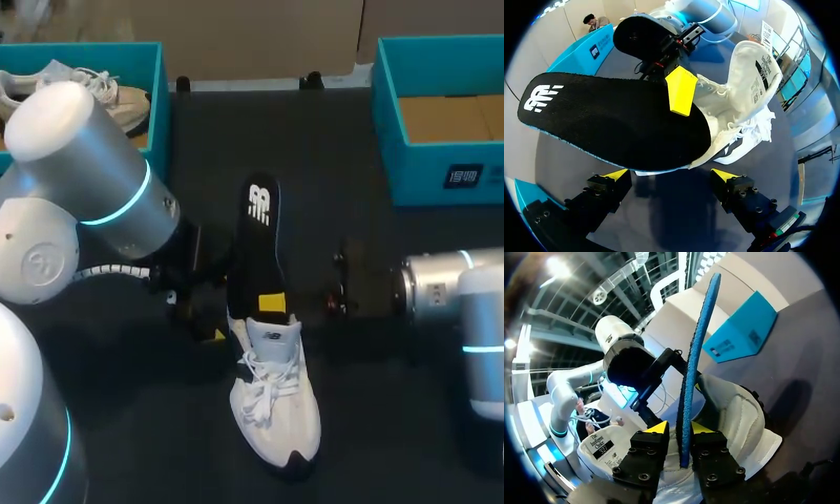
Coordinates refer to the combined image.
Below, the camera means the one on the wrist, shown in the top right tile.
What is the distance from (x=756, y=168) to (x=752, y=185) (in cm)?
15.6

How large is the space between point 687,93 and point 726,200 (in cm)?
9.8

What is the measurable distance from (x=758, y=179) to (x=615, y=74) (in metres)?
0.471

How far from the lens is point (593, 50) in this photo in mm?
253

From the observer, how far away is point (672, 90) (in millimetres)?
88

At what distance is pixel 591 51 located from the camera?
0.812 feet

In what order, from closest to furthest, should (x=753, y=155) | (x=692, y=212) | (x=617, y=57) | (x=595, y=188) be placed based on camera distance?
(x=595, y=188) → (x=692, y=212) → (x=753, y=155) → (x=617, y=57)

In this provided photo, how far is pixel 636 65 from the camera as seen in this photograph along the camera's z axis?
0.300 metres

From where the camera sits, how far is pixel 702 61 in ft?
0.983

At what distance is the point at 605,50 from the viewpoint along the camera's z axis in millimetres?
340

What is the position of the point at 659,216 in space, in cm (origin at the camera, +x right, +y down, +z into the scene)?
(-2.0, 14.8, 14.4)

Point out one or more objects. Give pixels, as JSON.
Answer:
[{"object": "shoe", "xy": [750, 69]}]

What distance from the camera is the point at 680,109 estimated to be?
0.290 feet

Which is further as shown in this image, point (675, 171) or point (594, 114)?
point (675, 171)

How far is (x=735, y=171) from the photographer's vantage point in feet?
0.554

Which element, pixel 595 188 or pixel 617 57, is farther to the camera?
pixel 617 57

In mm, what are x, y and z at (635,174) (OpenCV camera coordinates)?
(-63, 81, 174)

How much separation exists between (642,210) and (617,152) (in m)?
0.150
